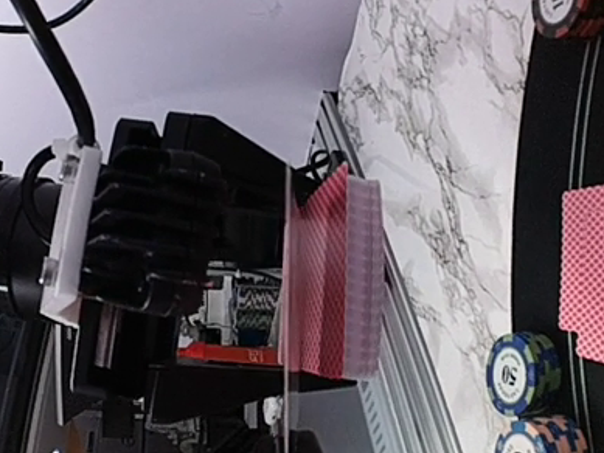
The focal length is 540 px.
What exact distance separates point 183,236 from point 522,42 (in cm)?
23.7

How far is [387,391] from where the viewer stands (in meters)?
0.419

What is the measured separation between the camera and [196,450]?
10.172ft

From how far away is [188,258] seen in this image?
0.103 metres

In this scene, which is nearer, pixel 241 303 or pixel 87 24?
pixel 87 24

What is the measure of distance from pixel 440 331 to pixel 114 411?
133.97 inches

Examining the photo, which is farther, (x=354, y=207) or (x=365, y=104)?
(x=365, y=104)

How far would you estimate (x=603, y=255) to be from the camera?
0.200m

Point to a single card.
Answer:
[292, 329]

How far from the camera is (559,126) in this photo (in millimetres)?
231

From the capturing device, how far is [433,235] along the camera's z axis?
0.365 m

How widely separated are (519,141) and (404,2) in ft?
0.727

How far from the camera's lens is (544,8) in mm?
214

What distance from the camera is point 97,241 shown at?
0.322 ft

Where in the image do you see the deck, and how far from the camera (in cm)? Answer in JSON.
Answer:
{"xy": [334, 272], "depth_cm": 16.3}

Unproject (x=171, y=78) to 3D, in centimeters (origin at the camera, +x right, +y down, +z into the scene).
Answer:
(-16.9, -19.1, 66.0)

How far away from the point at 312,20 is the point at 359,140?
0.632 ft

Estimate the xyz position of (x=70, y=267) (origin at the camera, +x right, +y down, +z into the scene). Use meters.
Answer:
(-0.044, 0.008, 0.095)

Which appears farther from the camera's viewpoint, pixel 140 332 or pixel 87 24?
pixel 87 24
